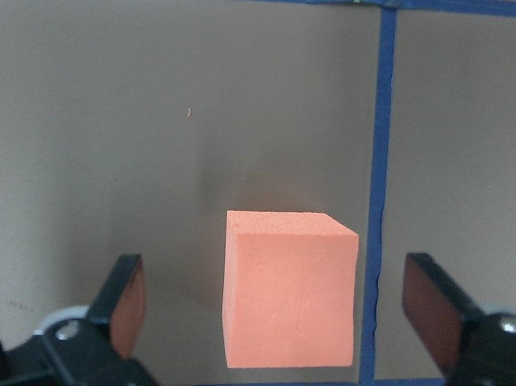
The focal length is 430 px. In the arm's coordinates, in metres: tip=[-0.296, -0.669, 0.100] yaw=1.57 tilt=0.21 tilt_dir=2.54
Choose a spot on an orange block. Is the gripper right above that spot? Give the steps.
Orange block: at (290, 261)
Going straight down, the gripper lands at: (258, 244)
Error right in the picture ≈ 0.015 m
Error up in the picture ≈ -0.008 m
Picture right, in the arm's axes = (cos(yaw), sin(yaw)) = (cos(1.57), sin(1.57)) = (0.001, 1.000)
Picture up, in the arm's axes = (-sin(yaw), cos(yaw)) = (-1.000, 0.001)
Move = error right * picture right + error up * picture up = 0.015 * (0.001, 1.000) + (-0.008) * (-1.000, 0.001) = (0.008, 0.015) m
Goal = tip + move = (-0.296, -0.669) + (0.008, 0.015) = (-0.288, -0.654) m
Length of the move = sqrt(0.008^2 + 0.015^2) = 0.017 m
Lined up (within 0.02 m)? 0.017 < 0.02, so yes
